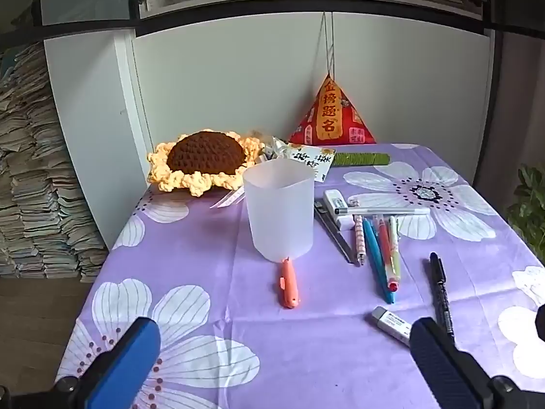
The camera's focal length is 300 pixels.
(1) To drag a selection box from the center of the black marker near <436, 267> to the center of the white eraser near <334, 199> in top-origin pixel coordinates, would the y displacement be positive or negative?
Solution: Negative
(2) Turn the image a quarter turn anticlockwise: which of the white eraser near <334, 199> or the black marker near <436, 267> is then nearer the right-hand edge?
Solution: The black marker
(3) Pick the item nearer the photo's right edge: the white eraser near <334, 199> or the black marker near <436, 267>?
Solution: The black marker
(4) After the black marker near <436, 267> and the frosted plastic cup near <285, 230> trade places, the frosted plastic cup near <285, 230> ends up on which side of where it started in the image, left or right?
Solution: Right
